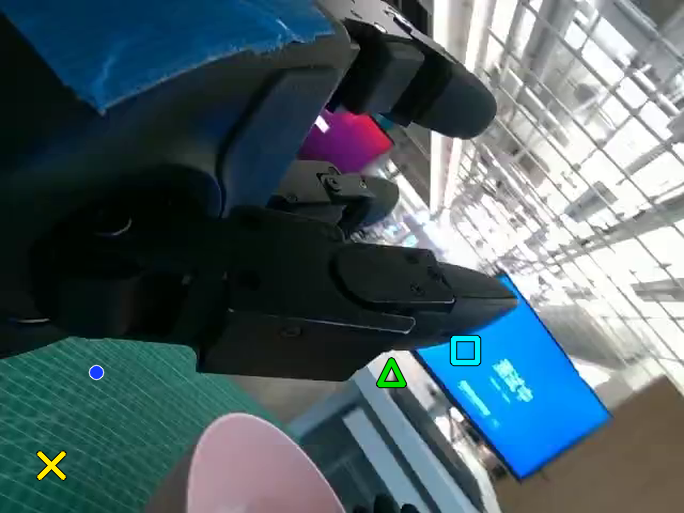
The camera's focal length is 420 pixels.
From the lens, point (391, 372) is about 121.4 cm away.
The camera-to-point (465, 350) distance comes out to 118.3 cm.
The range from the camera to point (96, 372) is 35.6 cm.
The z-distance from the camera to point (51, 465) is 27.3 cm.
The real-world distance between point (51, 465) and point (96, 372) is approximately 9.3 cm.
